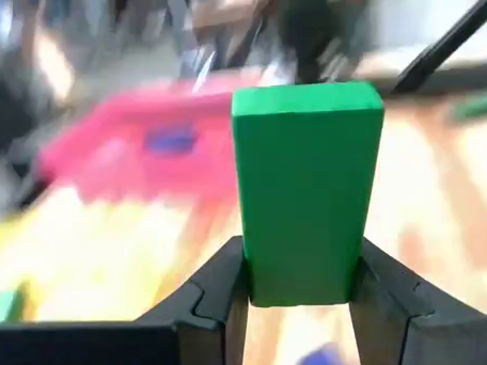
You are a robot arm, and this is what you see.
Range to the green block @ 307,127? 68 millimetres
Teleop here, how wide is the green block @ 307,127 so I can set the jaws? 29 millimetres
